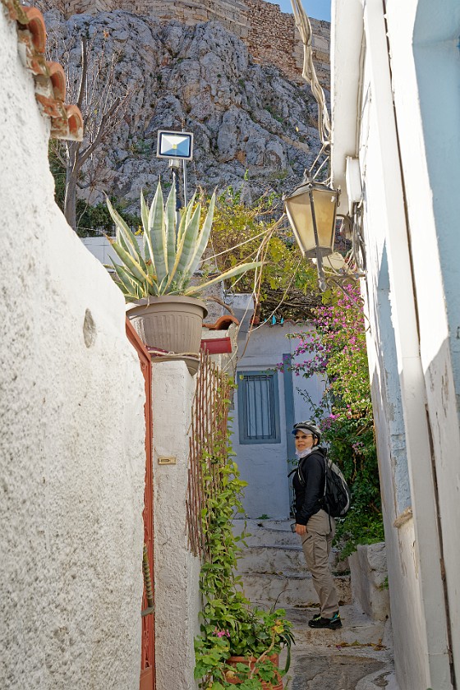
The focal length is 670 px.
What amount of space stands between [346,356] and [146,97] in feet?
68.5

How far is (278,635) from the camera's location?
3.74m

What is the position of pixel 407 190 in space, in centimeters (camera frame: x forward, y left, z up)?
(278, -73, 63)

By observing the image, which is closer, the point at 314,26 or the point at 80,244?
the point at 80,244

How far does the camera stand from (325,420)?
789 centimetres

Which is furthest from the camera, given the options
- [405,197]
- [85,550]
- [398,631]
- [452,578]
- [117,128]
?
[117,128]

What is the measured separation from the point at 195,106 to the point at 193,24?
6.69m

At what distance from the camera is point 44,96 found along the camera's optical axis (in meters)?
1.69

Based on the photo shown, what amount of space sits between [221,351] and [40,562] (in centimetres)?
275

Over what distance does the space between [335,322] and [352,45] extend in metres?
3.85

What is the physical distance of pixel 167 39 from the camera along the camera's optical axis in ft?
89.6

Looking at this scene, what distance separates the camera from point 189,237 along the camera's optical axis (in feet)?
12.9

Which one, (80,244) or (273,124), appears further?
(273,124)

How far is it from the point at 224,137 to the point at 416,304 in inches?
898

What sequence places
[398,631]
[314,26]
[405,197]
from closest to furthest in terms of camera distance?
[405,197]
[398,631]
[314,26]

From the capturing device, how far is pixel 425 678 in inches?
104

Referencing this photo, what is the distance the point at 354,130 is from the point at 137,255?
1763mm

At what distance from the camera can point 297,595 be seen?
6840 millimetres

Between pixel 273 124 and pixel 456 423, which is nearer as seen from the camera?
pixel 456 423

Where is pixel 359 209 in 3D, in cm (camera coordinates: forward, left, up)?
(458, -88, 92)

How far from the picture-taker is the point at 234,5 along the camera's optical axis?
31.5 m

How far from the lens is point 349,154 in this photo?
4.74 m

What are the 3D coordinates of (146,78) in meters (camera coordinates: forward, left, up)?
(25.34, 3.14, 10.02)
